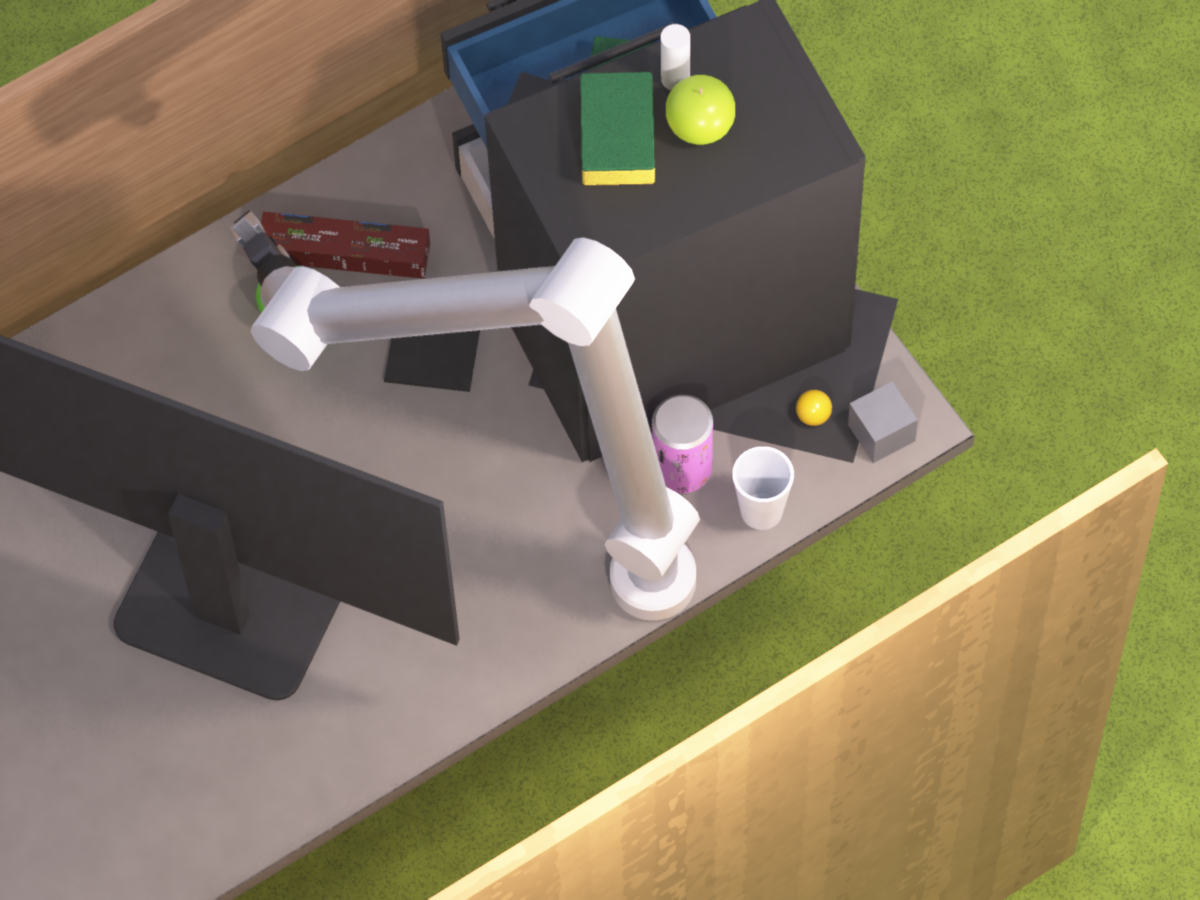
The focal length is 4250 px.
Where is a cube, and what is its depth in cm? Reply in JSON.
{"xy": [882, 422], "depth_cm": 467.8}
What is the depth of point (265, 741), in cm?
458.7
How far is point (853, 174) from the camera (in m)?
4.41
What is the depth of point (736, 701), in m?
5.39
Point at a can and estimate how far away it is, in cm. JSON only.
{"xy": [683, 442], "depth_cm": 459.7}
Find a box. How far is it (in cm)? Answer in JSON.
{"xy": [350, 244], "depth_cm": 480.6}
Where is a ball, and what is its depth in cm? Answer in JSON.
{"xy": [813, 407], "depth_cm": 470.5}
